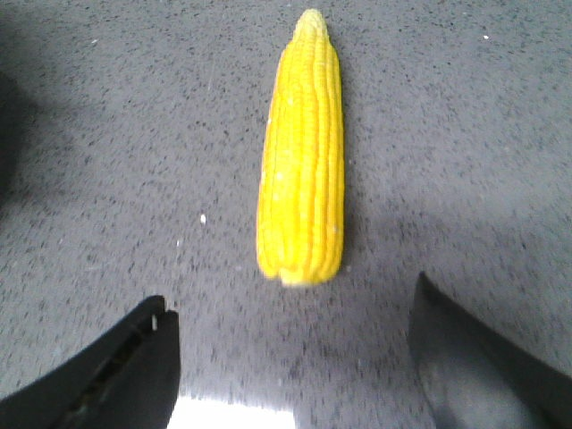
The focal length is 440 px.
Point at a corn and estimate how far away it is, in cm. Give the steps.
Location: (300, 196)
Edge pixels: (265, 146), (343, 148)
Size in the image = √((343 - 265)² + (148 - 146)²) = 78 px
True size ≈ 4.8 cm
Depth = focal length × true size / size in the image = 440 × 4.8 / 78 = 27.1 cm
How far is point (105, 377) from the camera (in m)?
0.077
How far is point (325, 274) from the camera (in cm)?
24.8
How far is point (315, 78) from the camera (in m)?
0.276
